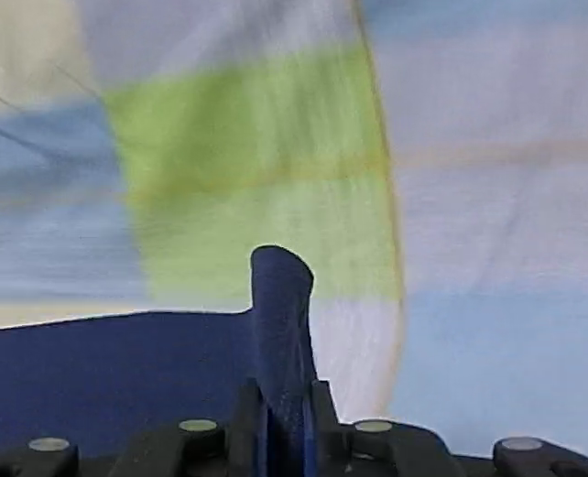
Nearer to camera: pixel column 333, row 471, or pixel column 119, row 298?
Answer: The closer one is pixel column 333, row 471.
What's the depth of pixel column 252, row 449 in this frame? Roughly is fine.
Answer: Roughly 4 in from the viewpoint.
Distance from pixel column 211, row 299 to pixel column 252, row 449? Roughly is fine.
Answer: Looks like 11 in.
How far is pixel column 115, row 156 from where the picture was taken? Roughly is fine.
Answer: It's 14 in away.
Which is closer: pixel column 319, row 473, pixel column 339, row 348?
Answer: Pixel column 319, row 473 is closest.
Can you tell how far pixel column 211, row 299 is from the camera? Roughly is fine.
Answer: The camera is 15 in from pixel column 211, row 299.
